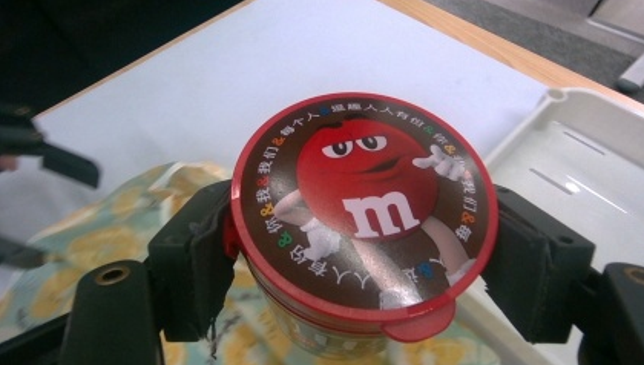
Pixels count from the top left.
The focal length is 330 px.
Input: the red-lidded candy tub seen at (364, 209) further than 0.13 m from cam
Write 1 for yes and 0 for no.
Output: 0
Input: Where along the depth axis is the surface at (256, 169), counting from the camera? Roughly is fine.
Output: 0.08 m
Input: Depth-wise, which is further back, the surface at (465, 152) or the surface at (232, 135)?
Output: the surface at (232, 135)
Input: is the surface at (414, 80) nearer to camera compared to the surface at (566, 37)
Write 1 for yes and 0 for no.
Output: 1
